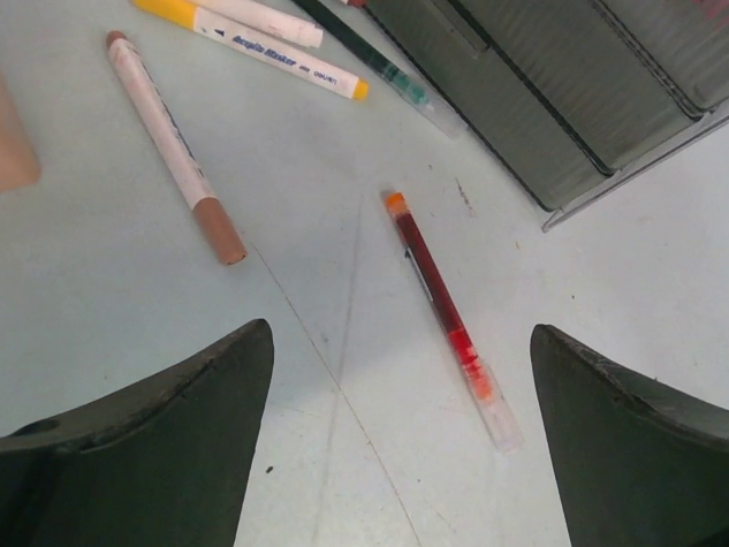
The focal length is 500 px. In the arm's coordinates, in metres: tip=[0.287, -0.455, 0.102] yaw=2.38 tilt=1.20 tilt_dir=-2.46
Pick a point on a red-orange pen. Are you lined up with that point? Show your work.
Red-orange pen: pixel (494, 411)
Going straight down, the gripper lands at: (338, 369)
Error right in the image ≈ 0.077 m
Error up in the image ≈ -0.018 m
Image right, in the arm's axes = (cos(yaw), sin(yaw)) = (cos(2.38), sin(2.38)) = (-0.724, 0.690)
Image up, in the arm's axes = (-sin(yaw), cos(yaw)) = (-0.690, -0.724)
Move = error right × image right + error up × image up = 0.077 × (-0.724, 0.690) + (-0.018) × (-0.690, -0.724) = (-0.043, 0.066) m
New position = tip + move = (0.287, -0.455) + (-0.043, 0.066) = (0.244, -0.389) m
Length of the move = √((-0.043)² + 0.066²) = 0.079 m
Lined up (within 0.02 m)? 0.079 ≥ 0.02, so no
